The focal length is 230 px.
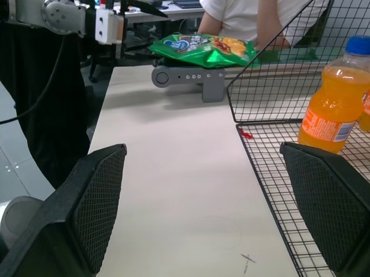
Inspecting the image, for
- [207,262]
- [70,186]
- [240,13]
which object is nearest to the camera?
[70,186]

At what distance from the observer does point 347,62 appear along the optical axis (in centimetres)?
26.3

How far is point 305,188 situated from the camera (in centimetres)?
8.2

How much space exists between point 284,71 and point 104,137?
1.190 ft

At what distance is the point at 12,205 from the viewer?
312 millimetres

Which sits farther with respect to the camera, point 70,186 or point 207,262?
point 207,262

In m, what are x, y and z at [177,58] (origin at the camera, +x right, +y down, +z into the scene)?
(-0.010, -0.146, 0.423)

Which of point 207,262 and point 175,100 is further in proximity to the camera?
point 175,100

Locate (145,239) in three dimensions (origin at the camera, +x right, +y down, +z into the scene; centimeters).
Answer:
(-3.8, 10.5, 23.2)

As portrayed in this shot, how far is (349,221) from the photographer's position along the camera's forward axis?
0.205 ft

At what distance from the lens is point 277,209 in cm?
26.1

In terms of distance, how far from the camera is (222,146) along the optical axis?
35.2cm

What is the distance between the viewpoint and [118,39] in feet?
1.21

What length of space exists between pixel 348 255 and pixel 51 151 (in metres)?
0.88

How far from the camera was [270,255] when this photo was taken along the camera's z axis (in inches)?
8.66

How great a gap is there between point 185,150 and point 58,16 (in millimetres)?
290

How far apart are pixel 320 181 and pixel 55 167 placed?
2.926 feet
